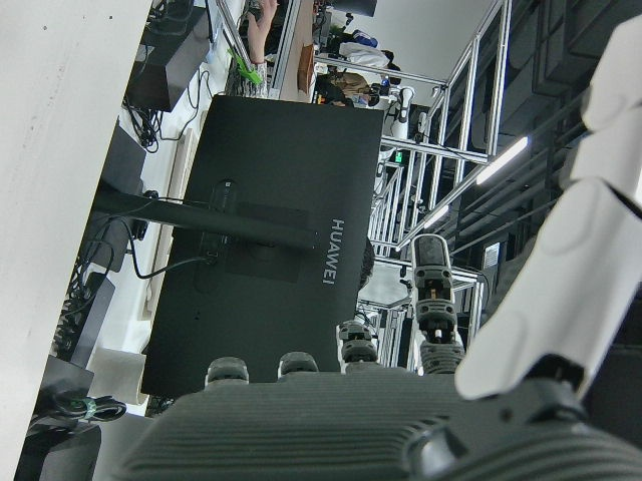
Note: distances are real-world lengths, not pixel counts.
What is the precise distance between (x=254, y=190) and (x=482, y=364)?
68.6 centimetres

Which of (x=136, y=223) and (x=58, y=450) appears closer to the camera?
(x=58, y=450)

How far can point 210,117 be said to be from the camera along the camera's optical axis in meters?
0.820

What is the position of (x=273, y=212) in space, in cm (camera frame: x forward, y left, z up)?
(75.0, 7.9, 5.0)

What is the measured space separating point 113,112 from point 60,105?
3.98 inches

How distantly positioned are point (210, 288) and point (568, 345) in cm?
67.7

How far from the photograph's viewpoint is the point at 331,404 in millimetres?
111

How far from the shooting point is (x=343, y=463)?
0.096m

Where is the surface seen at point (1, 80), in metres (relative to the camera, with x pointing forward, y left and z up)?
(0.356, 0.247, 0.126)

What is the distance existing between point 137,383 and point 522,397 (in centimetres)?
75.3

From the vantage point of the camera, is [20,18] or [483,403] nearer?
[483,403]

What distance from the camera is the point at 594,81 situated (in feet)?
0.495

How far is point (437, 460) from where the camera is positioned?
92mm

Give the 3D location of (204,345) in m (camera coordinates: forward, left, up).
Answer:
(0.711, 0.180, -0.155)

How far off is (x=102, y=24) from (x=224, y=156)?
0.328 metres

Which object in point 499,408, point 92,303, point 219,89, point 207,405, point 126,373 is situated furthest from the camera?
point 219,89

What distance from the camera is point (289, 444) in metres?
0.100

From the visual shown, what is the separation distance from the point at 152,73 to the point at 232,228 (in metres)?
0.258

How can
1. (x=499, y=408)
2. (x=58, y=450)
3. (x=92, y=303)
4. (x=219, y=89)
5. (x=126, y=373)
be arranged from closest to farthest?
(x=499, y=408), (x=58, y=450), (x=92, y=303), (x=126, y=373), (x=219, y=89)

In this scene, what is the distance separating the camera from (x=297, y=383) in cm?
12.3

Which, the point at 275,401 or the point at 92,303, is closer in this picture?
the point at 275,401

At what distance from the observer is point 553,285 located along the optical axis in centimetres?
9.7

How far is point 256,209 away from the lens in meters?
0.756
